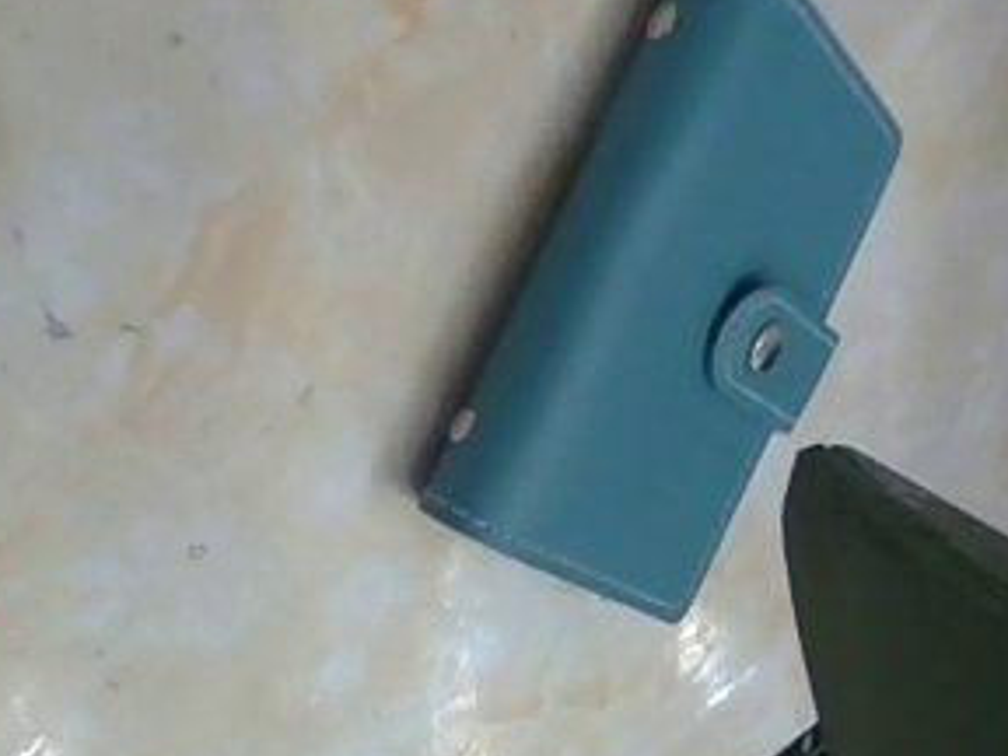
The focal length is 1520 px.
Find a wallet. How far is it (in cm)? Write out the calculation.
Location: (659, 344)
Opposite edges: (550, 572), (821, 19)
Span in pixels = √((821 - 550)² + (572 - 19)²) = 616 px
Real span ≈ 10.4 cm
Depth = focal length × real span / span in pixels = 1520 × 10.4 / 616 = 25.7 cm
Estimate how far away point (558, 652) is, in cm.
29.4
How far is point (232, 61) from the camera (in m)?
0.205
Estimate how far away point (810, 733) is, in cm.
38.9
